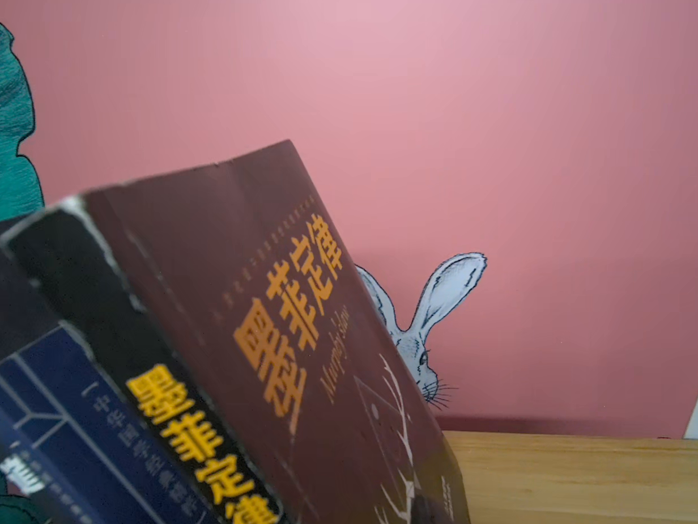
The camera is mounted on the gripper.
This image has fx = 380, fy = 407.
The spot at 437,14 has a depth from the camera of 0.343 metres.
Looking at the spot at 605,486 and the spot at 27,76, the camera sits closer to the spot at 605,486.
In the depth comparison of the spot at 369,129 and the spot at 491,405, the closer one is the spot at 369,129.
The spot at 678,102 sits 0.336 metres from the camera.
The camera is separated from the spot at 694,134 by 0.340 metres.
